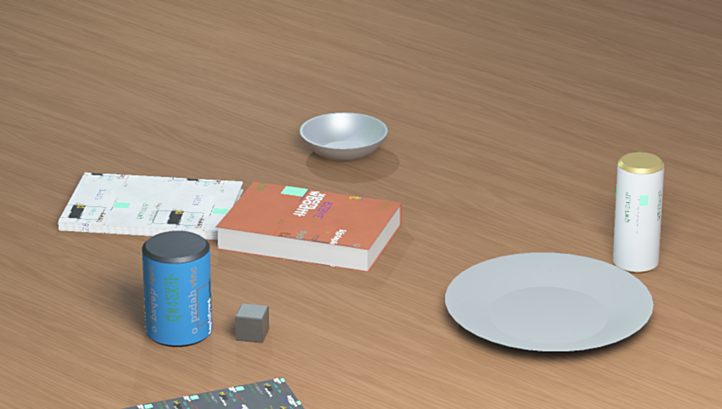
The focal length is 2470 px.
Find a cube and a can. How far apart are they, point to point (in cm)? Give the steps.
Cube: pixel (252, 323), depth ≈ 270.9 cm
Can: pixel (177, 288), depth ≈ 267.4 cm
Offset in the image plane ≈ 8.9 cm
Depth offset = 270.9 - 267.4 = 3.5 cm
Distance = √(offset in the image plane² + depth offset²) = √(8.9² + 3.5²) = 9.6 cm
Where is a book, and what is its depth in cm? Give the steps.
Location: (148, 204)
Opposite edges: (69, 201), (228, 210)
Span in pixels = √((228 - 69)² + (210 - 201)²) = 159 px
Physical span ≈ 19.6 cm
Depth = focal length × physical span / span in pixels = 2470 × 19.6 / 159 = 304.5 cm
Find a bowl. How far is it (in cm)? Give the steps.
Location: (343, 135)
Opposite edges: (302, 137), (385, 137)
Span in pixels = 385 - 302 = 83 px
Physical span ≈ 10.5 cm
Depth = focal length × physical span / span in pixels = 2470 × 10.5 / 83 = 312.5 cm
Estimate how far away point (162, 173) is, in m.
3.109
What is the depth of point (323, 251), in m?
2.877
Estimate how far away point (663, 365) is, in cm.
267.3
